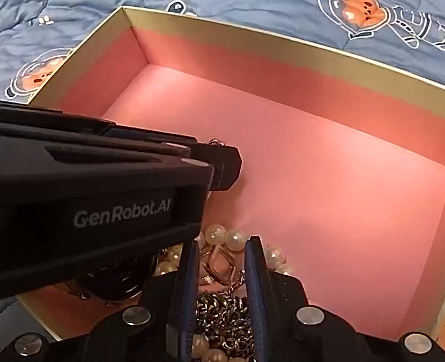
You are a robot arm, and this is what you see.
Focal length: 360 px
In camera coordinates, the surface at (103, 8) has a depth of 309 mm.
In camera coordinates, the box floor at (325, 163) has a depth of 164 mm.
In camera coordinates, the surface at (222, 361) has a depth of 124 mm.
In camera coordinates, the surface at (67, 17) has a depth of 309 mm.
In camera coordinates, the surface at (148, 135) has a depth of 136 mm.
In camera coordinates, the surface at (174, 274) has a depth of 104 mm.
